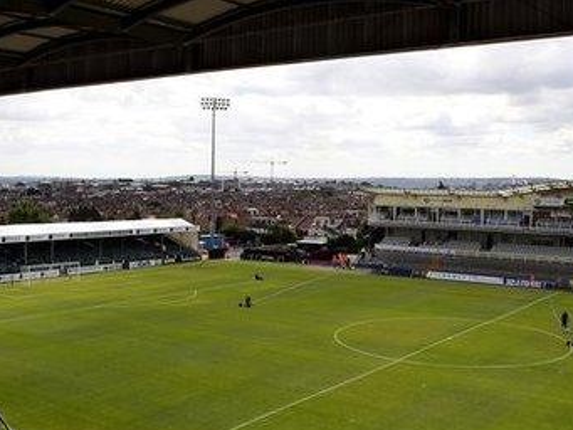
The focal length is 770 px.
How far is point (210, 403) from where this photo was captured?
26.1 meters

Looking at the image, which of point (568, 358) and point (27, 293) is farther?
point (27, 293)

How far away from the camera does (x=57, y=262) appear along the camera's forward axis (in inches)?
2784

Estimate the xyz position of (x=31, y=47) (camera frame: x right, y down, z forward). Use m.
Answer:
(-6.94, -4.54, 20.96)

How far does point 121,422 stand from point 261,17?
13579 mm

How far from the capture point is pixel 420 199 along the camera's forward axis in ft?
250

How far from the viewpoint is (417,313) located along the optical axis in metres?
46.8

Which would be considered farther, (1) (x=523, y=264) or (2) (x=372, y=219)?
(2) (x=372, y=219)

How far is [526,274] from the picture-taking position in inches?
2576

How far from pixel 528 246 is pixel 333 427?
50563mm

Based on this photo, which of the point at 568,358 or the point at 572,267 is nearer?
the point at 568,358

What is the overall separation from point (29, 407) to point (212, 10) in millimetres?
15296

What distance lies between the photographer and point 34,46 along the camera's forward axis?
20.8 m

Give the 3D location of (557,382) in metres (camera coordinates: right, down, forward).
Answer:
(10.37, 6.41, 29.75)

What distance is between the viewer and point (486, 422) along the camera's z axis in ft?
80.0

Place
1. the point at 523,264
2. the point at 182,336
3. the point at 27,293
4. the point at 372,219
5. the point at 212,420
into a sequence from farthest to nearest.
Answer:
the point at 372,219
the point at 523,264
the point at 27,293
the point at 182,336
the point at 212,420

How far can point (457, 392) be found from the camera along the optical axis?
28096 mm

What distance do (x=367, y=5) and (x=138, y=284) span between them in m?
47.4

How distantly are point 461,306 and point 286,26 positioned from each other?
36.6m

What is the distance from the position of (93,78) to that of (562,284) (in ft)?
159

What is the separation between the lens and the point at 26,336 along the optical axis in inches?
1492

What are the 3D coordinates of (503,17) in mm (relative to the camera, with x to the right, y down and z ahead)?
(4170, -3799, 14941)

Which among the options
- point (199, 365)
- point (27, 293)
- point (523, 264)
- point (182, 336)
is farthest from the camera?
point (523, 264)
